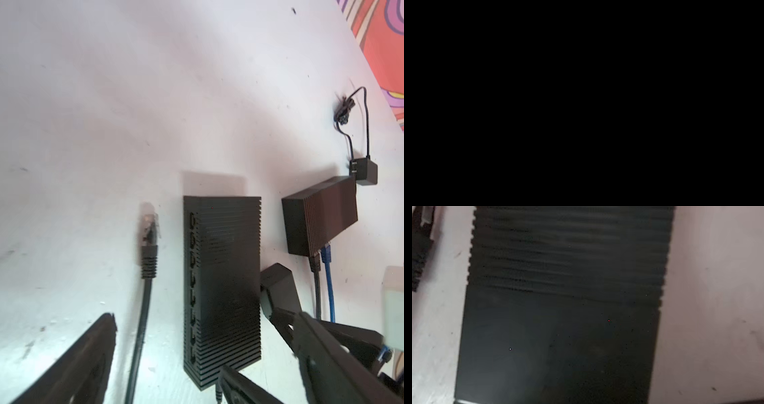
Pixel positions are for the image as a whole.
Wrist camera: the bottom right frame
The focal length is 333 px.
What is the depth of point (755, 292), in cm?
12.2
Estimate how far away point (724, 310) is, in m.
0.12
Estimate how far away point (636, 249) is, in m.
0.11
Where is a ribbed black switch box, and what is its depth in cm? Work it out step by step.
Position in the image: (565, 351)
Edge pixels: (458, 356), (650, 378)
Apparent size = sqrt((650 - 458)^2 + (378 - 356)^2) = 193 px
True size ≈ 6.6 cm
Distance = focal length * true size / apparent size = 333 * 6.6 / 193 = 11.4 cm
